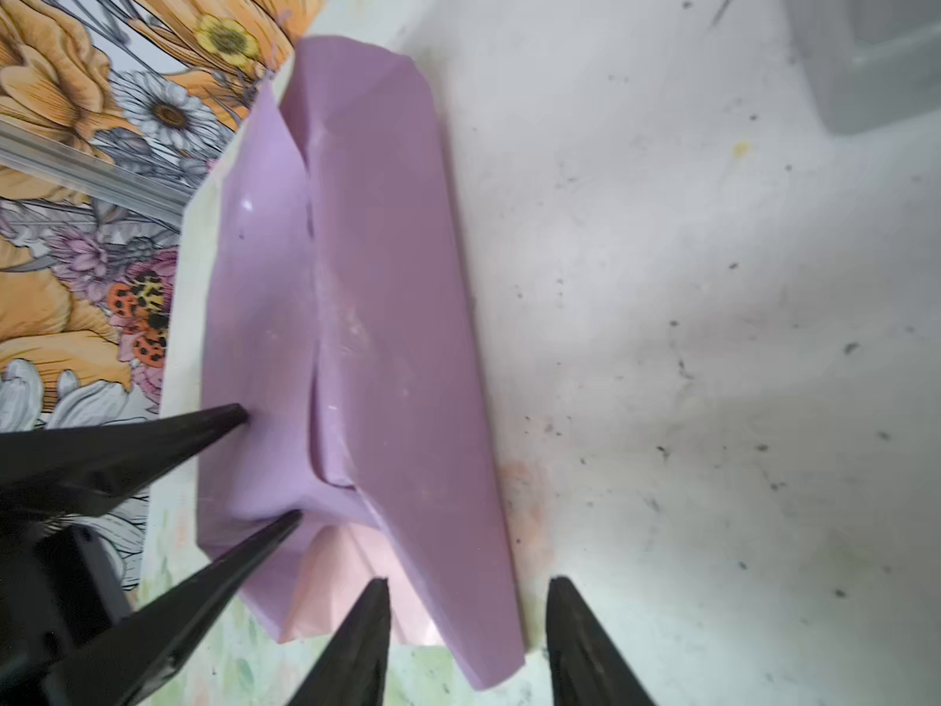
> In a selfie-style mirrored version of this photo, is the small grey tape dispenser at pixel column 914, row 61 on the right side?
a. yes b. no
b
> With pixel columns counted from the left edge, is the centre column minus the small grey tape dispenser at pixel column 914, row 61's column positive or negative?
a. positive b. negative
b
